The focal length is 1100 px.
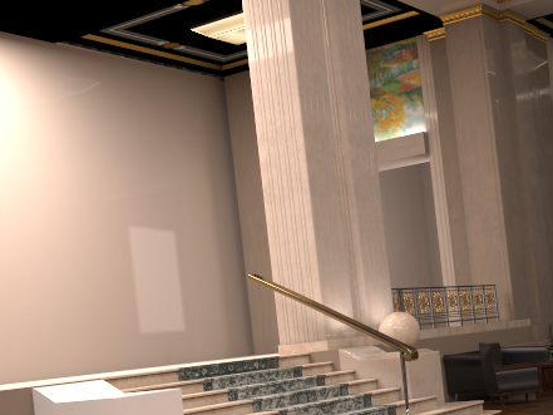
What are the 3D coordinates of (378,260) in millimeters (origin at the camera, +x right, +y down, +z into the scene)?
(1354, 701, 14710)

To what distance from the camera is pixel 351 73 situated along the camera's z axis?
14903 mm

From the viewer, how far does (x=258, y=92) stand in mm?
14138

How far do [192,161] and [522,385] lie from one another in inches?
358

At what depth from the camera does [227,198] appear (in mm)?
21620

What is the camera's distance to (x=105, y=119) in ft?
63.2

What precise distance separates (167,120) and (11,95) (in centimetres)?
359

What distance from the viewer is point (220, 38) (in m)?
19.0

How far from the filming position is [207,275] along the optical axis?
2073 cm

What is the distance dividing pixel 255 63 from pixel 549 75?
8.66 meters

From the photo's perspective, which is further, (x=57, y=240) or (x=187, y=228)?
(x=187, y=228)

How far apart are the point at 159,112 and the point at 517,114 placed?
20.9 feet

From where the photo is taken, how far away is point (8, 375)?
54.3ft

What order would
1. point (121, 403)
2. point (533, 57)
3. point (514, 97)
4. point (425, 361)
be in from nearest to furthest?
point (121, 403) → point (425, 361) → point (514, 97) → point (533, 57)

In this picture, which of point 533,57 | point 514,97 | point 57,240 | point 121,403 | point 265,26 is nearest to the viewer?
point 121,403

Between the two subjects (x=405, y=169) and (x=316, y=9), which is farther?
(x=405, y=169)

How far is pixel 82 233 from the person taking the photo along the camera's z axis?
1832cm

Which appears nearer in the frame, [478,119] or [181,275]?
[478,119]

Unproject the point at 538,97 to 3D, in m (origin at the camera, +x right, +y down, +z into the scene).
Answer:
(4.76, -1.99, 20.20)

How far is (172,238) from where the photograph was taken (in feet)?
66.0

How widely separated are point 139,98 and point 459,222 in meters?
6.05

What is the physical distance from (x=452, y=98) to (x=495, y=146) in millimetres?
1175

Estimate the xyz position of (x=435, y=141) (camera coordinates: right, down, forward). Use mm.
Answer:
(2852, -1177, 19918)
